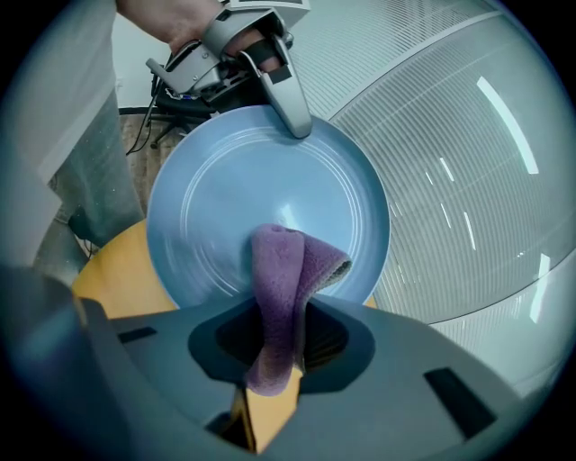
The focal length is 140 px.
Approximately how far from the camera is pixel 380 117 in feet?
1.299

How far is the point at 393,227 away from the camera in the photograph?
470 mm

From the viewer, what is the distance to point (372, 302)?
1.735 ft

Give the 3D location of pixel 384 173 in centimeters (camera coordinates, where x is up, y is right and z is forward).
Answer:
(21.6, 39.8, 45.3)

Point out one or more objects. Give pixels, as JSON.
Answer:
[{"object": "purple terry cloth", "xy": [280, 270]}]

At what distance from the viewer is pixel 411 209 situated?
1.344 feet

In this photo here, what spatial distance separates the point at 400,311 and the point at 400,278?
0.195 m

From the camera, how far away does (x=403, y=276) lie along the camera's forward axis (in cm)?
46.4

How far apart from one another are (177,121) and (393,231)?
1818mm

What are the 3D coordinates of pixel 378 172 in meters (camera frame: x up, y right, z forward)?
(0.222, 0.378, 0.467)

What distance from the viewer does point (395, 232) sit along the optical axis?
46.8cm

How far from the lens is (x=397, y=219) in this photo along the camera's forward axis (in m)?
0.455

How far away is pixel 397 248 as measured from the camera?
0.472 m
